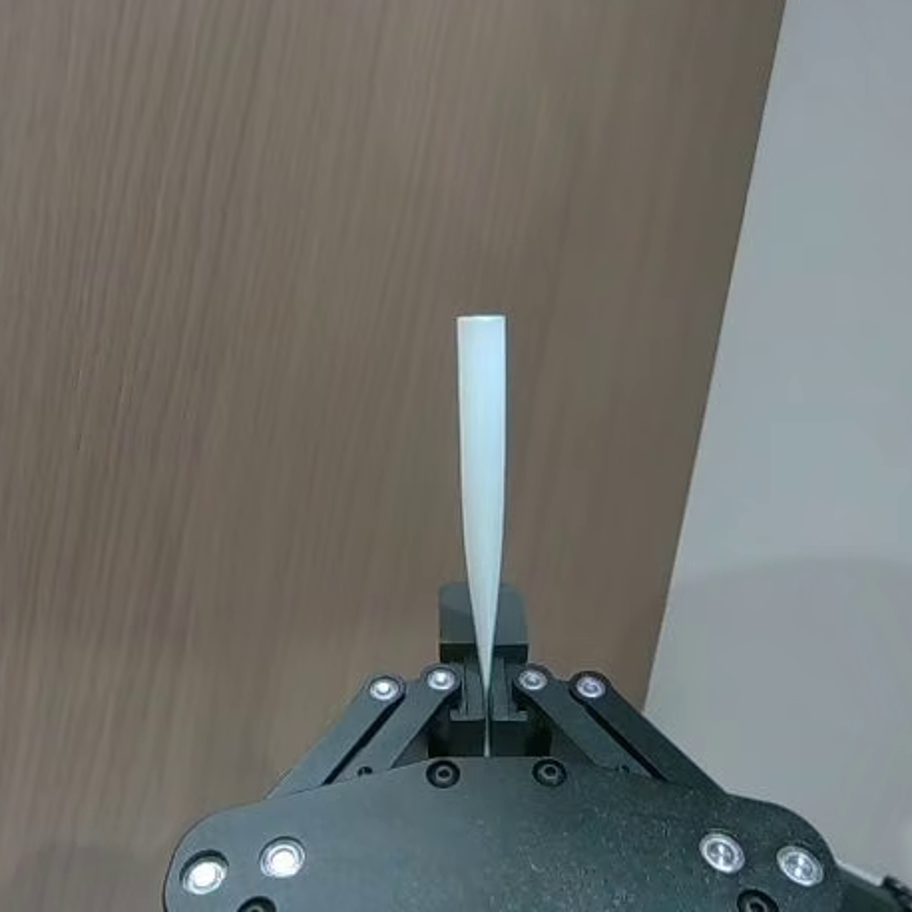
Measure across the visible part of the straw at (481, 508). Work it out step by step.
Physical size ≈ 7.2 cm
Endpoints: (481, 315), (481, 676)
Apparent size = 676 - 315 = 361 px
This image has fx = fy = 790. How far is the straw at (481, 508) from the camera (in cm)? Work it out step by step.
Distance = focal length × physical size / apparent size = 790 × 7.2 / 361 = 15.8 cm
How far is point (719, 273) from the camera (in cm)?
70.4
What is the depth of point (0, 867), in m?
0.278
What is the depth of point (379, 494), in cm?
40.5
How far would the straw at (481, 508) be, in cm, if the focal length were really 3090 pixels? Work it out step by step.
Distance = focal length × physical size / apparent size = 3090 × 7.2 / 361 = 61.6 cm
